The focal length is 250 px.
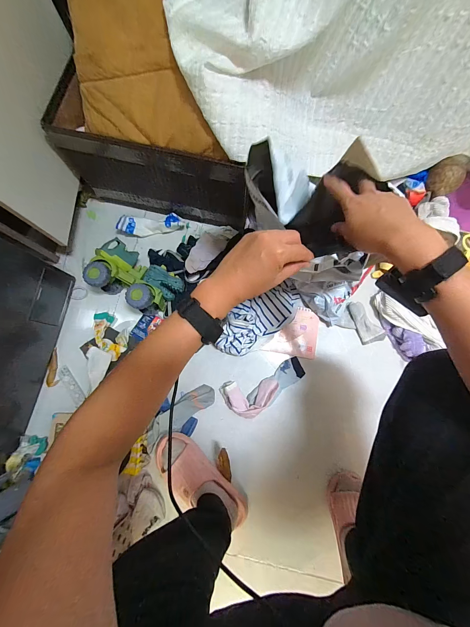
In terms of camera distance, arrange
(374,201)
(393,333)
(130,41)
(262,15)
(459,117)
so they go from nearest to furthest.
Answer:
1. (374,201)
2. (262,15)
3. (130,41)
4. (459,117)
5. (393,333)

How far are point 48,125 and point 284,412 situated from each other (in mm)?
813

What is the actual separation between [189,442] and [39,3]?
98.9cm

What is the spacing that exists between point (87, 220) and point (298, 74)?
0.635 metres

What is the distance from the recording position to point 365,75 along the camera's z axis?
49.1 centimetres

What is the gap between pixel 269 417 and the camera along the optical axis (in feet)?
2.104

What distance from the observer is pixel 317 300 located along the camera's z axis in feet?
2.109

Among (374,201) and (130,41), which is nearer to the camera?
(374,201)

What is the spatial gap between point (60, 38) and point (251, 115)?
1.715 feet

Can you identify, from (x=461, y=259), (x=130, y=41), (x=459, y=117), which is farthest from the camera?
(x=459, y=117)

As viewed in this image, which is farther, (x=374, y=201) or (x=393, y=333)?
(x=393, y=333)

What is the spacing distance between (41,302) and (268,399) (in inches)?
23.04

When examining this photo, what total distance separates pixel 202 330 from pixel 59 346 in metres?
0.562

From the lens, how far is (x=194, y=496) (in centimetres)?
54.9

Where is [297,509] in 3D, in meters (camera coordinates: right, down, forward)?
(0.146, 0.455, 0.591)

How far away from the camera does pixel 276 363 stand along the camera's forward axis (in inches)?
26.25

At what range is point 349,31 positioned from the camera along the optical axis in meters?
0.436

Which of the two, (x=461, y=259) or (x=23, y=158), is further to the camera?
(x=23, y=158)

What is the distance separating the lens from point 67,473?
0.217 metres

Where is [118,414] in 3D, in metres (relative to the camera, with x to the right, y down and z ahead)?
(-0.116, 0.101, 0.254)

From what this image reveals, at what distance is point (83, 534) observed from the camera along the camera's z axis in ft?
0.635

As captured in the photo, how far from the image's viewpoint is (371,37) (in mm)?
425

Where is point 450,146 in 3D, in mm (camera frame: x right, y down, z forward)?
(493, -381, 583)
